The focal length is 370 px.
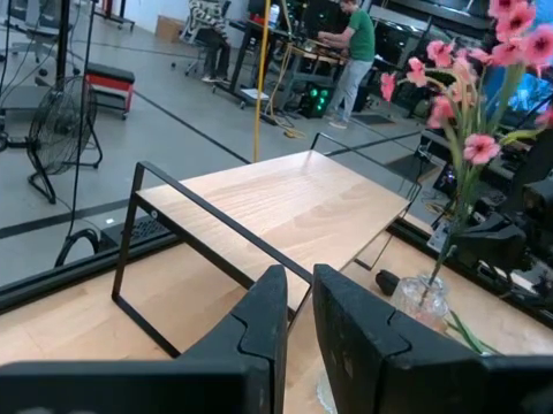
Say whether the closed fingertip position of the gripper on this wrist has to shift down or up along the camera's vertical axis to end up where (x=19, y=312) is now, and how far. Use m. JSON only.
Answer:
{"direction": "down", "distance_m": 0.088}

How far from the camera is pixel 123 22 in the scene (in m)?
4.66

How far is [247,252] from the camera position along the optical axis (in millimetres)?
337

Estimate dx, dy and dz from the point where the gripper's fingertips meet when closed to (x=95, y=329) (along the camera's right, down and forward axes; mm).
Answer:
(-198, 109, 273)

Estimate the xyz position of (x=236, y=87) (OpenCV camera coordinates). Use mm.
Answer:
(-466, -1374, 4300)

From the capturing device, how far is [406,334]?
65mm

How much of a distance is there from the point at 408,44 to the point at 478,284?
374.4 cm

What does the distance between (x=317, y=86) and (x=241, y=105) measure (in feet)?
2.90

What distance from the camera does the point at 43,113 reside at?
1.79 m

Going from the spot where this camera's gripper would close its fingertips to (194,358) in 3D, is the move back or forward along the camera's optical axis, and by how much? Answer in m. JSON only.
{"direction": "back", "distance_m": 0.052}

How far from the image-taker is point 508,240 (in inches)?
17.98

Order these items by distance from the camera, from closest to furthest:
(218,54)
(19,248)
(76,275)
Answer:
(76,275) → (19,248) → (218,54)

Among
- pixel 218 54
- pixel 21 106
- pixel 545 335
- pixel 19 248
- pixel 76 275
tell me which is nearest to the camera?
pixel 76 275

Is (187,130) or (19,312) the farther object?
(187,130)

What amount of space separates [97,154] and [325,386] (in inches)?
96.31

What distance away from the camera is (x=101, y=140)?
103.54 inches

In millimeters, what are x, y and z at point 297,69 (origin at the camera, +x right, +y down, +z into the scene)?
(214, -1429, 3897)

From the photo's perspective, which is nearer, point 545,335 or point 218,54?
point 545,335

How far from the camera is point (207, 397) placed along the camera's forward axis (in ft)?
0.11

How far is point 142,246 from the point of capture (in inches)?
19.83

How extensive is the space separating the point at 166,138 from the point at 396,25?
8.720ft

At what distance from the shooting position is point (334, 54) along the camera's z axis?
3729 mm

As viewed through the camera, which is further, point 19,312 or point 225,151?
point 225,151

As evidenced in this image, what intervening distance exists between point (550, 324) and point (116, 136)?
2783 mm

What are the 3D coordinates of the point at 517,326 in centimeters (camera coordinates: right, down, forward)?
(43.5, 21.6, 68.2)

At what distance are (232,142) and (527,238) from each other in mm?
2941

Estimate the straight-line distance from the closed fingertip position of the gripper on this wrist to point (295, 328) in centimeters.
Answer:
40.2
